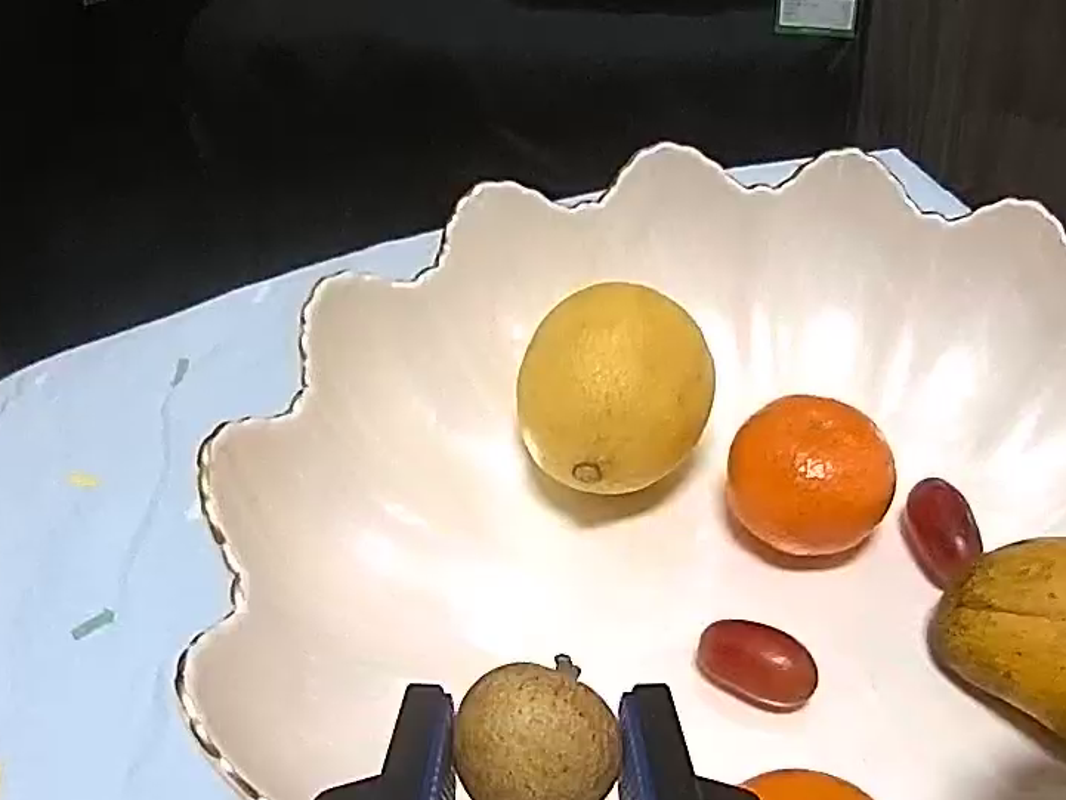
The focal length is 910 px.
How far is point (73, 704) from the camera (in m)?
0.23
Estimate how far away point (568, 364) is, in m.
0.23
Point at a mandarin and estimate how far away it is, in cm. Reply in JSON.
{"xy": [810, 476], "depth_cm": 22.3}
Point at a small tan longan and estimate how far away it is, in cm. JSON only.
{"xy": [537, 747], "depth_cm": 10.6}
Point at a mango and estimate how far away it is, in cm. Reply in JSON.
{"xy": [1048, 643], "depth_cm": 18.5}
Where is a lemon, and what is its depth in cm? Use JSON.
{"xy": [612, 388], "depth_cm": 22.9}
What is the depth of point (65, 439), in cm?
29.8
